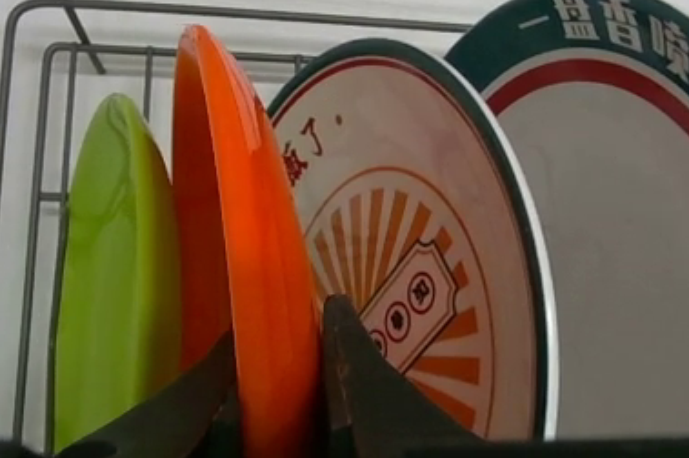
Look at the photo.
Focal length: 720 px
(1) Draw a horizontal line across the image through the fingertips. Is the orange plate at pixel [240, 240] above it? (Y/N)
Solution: Y
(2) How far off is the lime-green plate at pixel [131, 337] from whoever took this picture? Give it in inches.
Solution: 6.2
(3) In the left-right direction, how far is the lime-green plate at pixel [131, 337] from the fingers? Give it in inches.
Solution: left by 1.5
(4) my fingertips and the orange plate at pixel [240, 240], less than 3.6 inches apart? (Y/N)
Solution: Y
